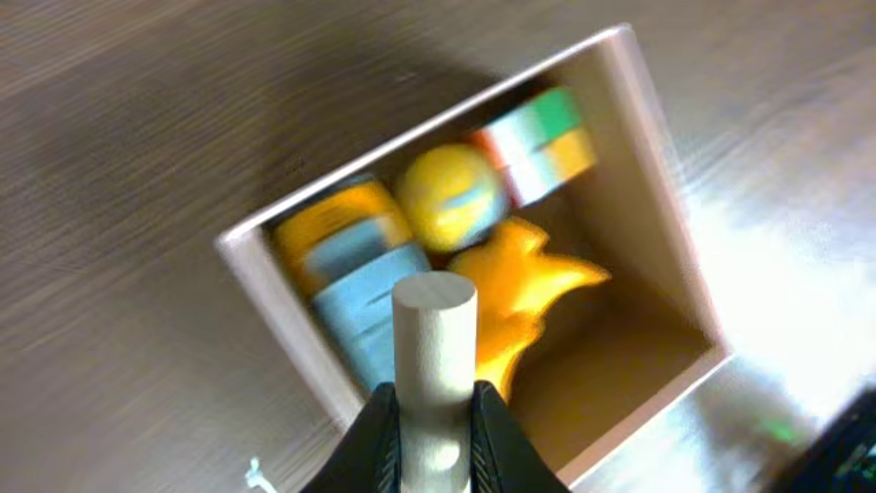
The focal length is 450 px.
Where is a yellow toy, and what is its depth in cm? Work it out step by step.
Location: (452, 191)
Endpoints: (429, 151), (474, 241)
Span in pixels = √((474 - 429)² + (241 - 151)²) = 101 px
Actual span ≈ 5.4 cm
Depth = focal length · actual span / span in pixels = 450 · 5.4 / 101 = 24.1 cm
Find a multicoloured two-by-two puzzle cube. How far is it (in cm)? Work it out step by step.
Location: (534, 143)
Endpoints: (498, 171), (579, 119)
Span in pixels = √((579 - 498)² + (171 - 119)²) = 96 px
Actual span ≈ 5.6 cm
Depth = focal length · actual span / span in pixels = 450 · 5.6 / 96 = 26.2 cm
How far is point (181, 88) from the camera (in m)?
0.23
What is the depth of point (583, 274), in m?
0.26
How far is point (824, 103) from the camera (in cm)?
38.9
